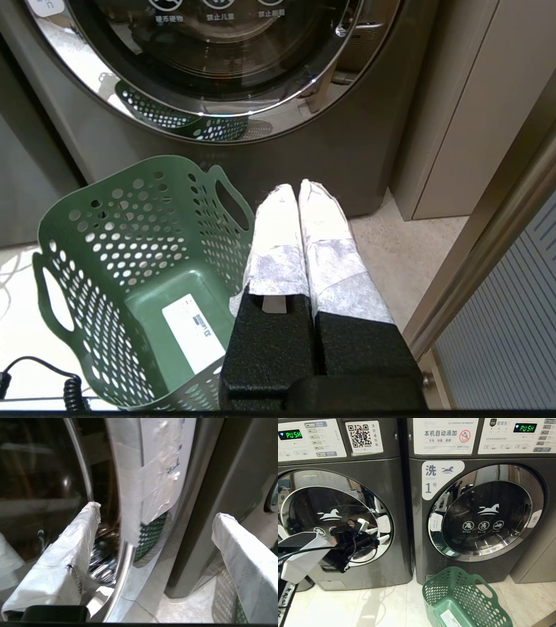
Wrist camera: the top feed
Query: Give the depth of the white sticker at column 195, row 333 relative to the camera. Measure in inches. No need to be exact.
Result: about 29 in
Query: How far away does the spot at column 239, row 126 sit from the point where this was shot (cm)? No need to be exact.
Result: about 64 cm
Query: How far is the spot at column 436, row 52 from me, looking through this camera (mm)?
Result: about 636 mm
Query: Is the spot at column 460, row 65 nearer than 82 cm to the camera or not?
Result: yes
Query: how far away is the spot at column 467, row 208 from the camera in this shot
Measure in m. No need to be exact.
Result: about 0.88 m
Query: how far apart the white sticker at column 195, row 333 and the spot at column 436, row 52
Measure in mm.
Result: about 670 mm
